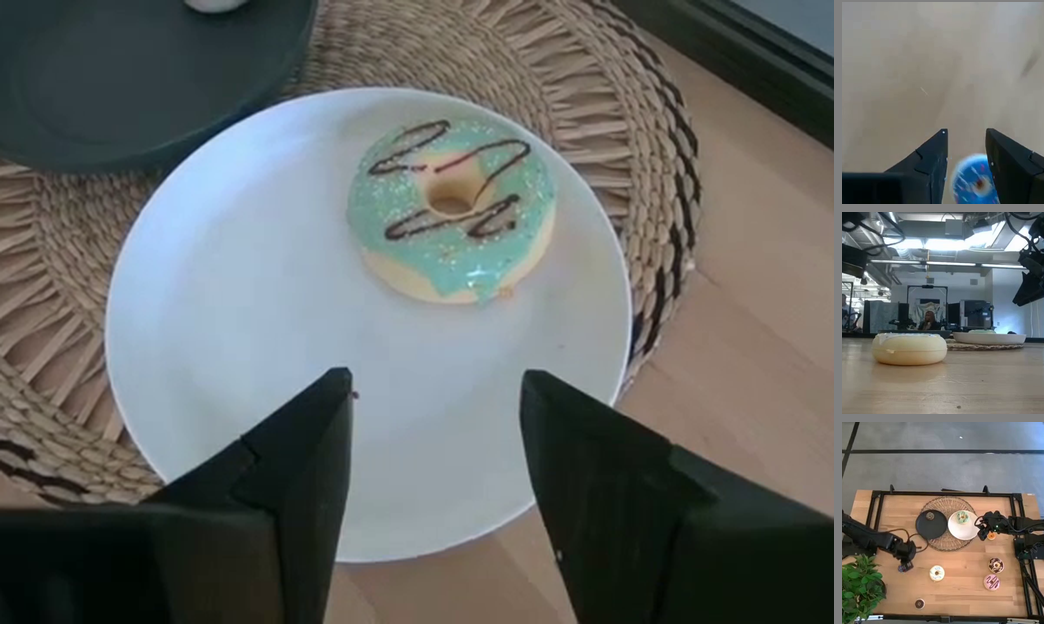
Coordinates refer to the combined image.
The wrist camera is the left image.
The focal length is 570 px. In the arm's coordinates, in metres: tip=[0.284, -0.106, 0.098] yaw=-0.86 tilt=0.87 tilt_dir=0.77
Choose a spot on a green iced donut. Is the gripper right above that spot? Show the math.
Green iced donut: pixel (452, 205)
Where the gripper would land: (441, 496)
Gap right in the image ≈ 0.009 m
Gap up in the image ≈ 0.108 m
Image right, in the arm's axes = (cos(yaw), sin(yaw)) = (cos(-0.86), sin(-0.86)) = (0.652, -0.758)
Image up, in the arm's axes = (-sin(yaw), cos(yaw)) = (0.758, 0.652)
Move = gap right × image right + gap up × image up = 0.009 × (0.652, -0.758) + 0.108 × (0.758, 0.652) = (0.088, 0.064) m
Target = tip + move = (0.284, -0.106) + (0.088, 0.064) = (0.372, -0.042) m
Length of the move = √(0.088² + 0.064²) = 0.109 m
Lined up (within 0.02 m)? 0.109 ≥ 0.02, so no
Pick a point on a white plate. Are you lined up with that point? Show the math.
White plate: pixel (233, 312)
Where the gripper would land: (441, 496)
Gap right in the image ≈ -0.081 m
Gap up in the image ≈ 0.075 m
Image right, in the arm's axes = (cos(yaw), sin(yaw)) = (cos(-0.86), sin(-0.86)) = (0.652, -0.758)
Image up, in the arm's axes = (-sin(yaw), cos(yaw)) = (0.758, 0.652)
Move = gap right × image right + gap up × image up = -0.081 × (0.652, -0.758) + 0.075 × (0.758, 0.652) = (0.004, 0.110) m
Target = tip + move = (0.284, -0.106) + (0.004, 0.110) = (0.288, 0.004) m
Length of the move = √(0.004² + 0.110²) = 0.110 m
Lined up (within 0.02 m)? 0.110 ≥ 0.02, so no
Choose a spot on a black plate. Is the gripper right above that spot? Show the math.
Black plate: pixel (95, 79)
Where the gripper would land: (441, 496)
Gap right in the image ≈ -0.172 m
Gap up in the image ≈ 0.211 m
Image right, in the arm's axes = (cos(yaw), sin(yaw)) = (cos(-0.86), sin(-0.86)) = (0.652, -0.758)
Image up, in the arm's axes = (-sin(yaw), cos(yaw)) = (0.758, 0.652)
Move = gap right × image right + gap up × image up = -0.172 × (0.652, -0.758) + 0.211 × (0.758, 0.652) = (0.048, 0.268) m
Target = tip + move = (0.284, -0.106) + (0.048, 0.268) = (0.332, 0.162) m
Length of the move = √(0.048² + 0.268²) = 0.272 m
Lined up (within 0.02 m)? 0.272 ≥ 0.02, so no
